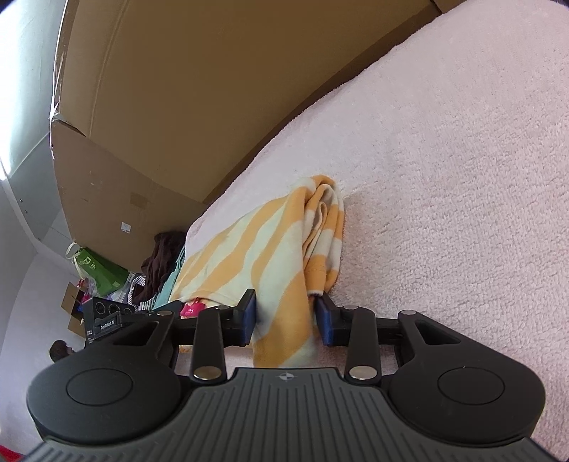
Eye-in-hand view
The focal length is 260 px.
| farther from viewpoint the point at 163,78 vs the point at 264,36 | the point at 163,78 |
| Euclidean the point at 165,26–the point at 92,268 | 143.8cm |
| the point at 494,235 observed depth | 10.2cm |
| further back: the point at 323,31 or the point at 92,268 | the point at 92,268 |
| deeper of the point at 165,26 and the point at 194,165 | the point at 194,165 |
